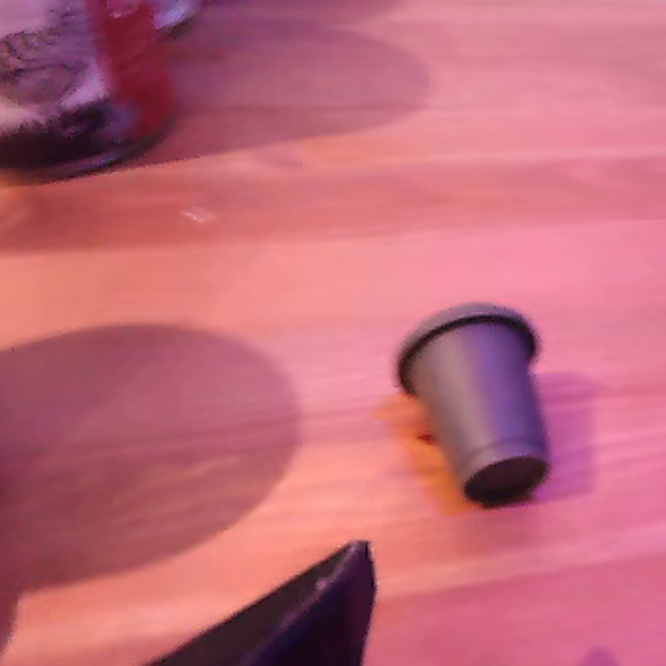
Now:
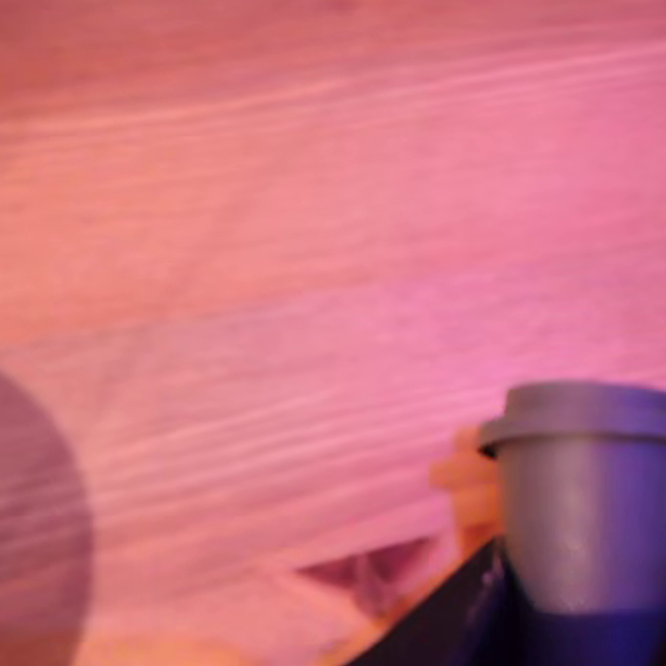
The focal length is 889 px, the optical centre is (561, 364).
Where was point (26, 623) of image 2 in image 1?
[260, 450]
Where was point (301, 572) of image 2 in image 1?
[414, 438]
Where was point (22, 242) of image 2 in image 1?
[261, 293]
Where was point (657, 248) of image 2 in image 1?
[626, 310]
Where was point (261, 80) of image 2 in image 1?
[394, 231]
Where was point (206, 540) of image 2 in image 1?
[361, 421]
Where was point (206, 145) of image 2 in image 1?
[363, 257]
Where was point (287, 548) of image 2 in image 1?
[406, 427]
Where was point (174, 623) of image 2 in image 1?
[342, 455]
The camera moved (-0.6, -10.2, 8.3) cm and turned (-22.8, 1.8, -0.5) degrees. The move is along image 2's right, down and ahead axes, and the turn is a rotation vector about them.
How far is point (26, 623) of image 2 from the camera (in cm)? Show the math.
Match in image 1: (260, 450)
Lens distortion: small
With the camera's turn undone = (260, 450) rotated by (22.8, -1.8, 0.5) degrees = (215, 83)
Parallax in y = 83 − 623 = -540 px
Pixels from centre = 83 − 364 = -281 px
Depth = (focal length × move down − pixels from centre × move ahead) / parallax = (889 × (-10.2) − (-281) × 8.3) / (-540) = (-9067.8 − (-2332.3)) / (-540) = -6735.5 / (-540) = 12.5 cm
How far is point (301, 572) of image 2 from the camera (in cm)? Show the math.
Match in image 1: (414, 438)
Lens distortion: small
With the camera's turn undone = (414, 438) rotated by (22.8, -1.8, 0.5) degrees = (378, 72)
Parallax in y = 72 − 572 = -500 px
Pixels from centre = 72 − 364 = -292 px
Depth = (focal length × move down − pixels from centre × move ahead) / parallax = (889 × (-10.2) − (-292) × 8.3) / (-500) = (-9067.8 − (-2423.6)) / (-500) = -6644.2 / (-500) = 13.3 cm
